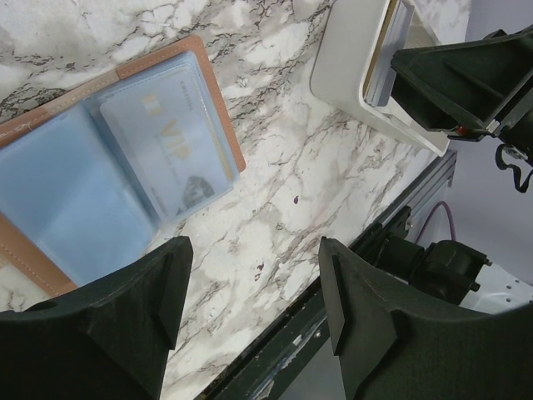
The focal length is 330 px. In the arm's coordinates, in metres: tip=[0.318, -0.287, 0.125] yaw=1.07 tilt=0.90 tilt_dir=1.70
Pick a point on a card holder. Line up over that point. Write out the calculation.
Card holder: at (113, 162)
Where the gripper would land: (154, 194)
Error right in the picture ≈ -0.020 m
Error up in the picture ≈ 0.024 m
Picture right, in the arm's axes = (cos(yaw), sin(yaw)) = (cos(1.07), sin(1.07)) = (0.480, 0.877)
Picture up, in the arm's axes = (-sin(yaw), cos(yaw)) = (-0.877, 0.480)
Move = error right * picture right + error up * picture up = -0.020 * (0.480, 0.877) + 0.024 * (-0.877, 0.480) = (-0.031, -0.006) m
Goal = tip + move = (0.318, -0.287) + (-0.031, -0.006) = (0.287, -0.293) m
Distance to move = sqrt((-0.031)^2 + (-0.006)^2) = 0.032 m
Lined up already (within 0.02 m)? 0.032 >= 0.02, so no
